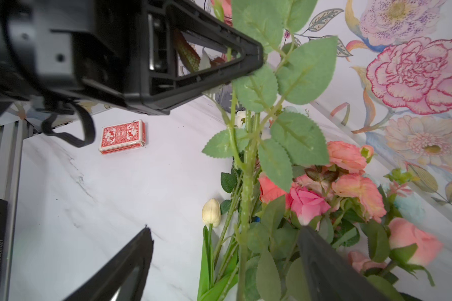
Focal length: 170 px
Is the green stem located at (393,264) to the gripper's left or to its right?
right
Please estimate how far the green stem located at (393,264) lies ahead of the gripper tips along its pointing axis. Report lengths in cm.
7.8
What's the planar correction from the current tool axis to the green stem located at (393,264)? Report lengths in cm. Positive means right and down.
[23.2, 15.4]
